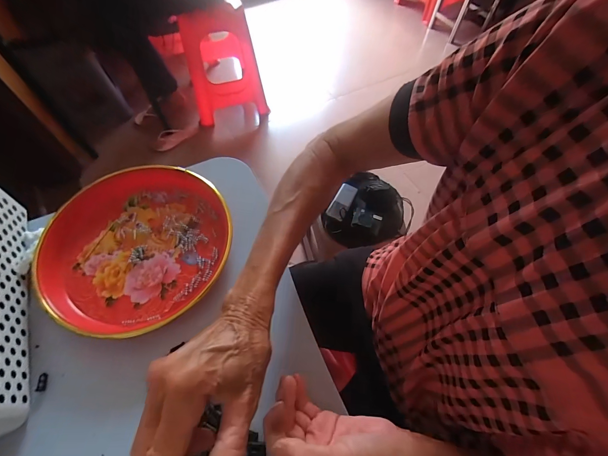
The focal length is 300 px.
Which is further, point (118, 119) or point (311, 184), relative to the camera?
point (118, 119)

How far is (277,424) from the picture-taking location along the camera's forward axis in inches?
9.54

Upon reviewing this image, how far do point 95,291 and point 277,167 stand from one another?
1.540 m

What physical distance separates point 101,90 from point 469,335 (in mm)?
1807

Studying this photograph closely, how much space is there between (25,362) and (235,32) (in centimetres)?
141.5

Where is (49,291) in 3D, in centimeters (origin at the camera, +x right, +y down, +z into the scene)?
(-29.2, 7.3, 33.9)

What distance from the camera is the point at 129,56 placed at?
53.51 inches

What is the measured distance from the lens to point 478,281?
0.241 m

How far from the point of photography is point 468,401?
10.37 inches

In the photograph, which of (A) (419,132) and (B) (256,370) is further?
(A) (419,132)

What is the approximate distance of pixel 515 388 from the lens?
0.219m

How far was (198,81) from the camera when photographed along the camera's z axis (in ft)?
4.478

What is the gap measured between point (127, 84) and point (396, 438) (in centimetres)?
182.6

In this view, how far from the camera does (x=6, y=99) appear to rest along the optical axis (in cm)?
108.1

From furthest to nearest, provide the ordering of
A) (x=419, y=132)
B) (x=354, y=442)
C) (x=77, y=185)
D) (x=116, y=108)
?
(x=116, y=108), (x=77, y=185), (x=419, y=132), (x=354, y=442)

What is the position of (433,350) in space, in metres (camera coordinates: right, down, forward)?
(0.126, 0.120, 0.290)

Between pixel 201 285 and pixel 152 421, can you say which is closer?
pixel 152 421

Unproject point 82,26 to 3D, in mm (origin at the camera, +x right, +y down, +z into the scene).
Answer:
(-925, -843, 1238)

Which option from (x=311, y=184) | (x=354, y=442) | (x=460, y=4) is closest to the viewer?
(x=354, y=442)

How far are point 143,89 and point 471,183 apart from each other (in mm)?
1690

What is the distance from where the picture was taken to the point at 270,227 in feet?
0.967

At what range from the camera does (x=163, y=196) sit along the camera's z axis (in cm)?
41.4

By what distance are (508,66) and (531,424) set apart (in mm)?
248
